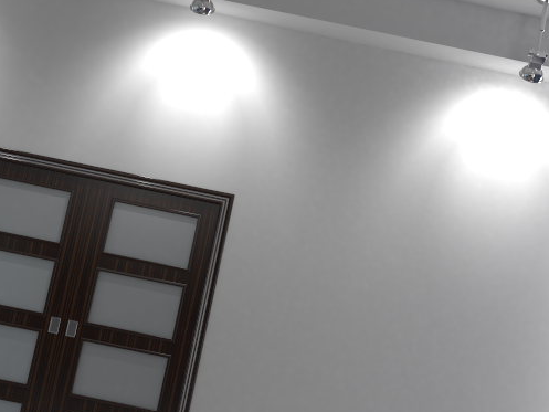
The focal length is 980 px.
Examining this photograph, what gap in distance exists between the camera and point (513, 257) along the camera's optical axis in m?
6.22

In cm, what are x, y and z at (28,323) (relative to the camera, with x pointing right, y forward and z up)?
(-154, 615, -73)

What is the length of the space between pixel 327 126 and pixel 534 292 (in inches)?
66.5

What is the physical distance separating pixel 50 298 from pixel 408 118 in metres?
2.55

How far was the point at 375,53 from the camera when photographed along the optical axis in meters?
6.38

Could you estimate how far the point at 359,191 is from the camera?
6261mm

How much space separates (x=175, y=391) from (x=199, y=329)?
41 cm

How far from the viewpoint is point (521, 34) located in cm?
610

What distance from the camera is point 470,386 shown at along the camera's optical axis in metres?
6.12

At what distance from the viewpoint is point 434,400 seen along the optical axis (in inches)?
240

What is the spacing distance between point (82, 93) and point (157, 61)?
20.6 inches

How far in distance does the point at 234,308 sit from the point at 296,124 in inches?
49.0

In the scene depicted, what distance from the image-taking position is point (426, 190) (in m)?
6.27

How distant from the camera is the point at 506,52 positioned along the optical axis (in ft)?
20.0

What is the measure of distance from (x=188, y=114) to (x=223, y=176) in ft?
1.52

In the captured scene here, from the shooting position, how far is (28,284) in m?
6.19

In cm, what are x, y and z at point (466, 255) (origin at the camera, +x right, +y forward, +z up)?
(123, 622, -32)

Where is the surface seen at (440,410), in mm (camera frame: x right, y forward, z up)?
(1037, 6094, -1278)
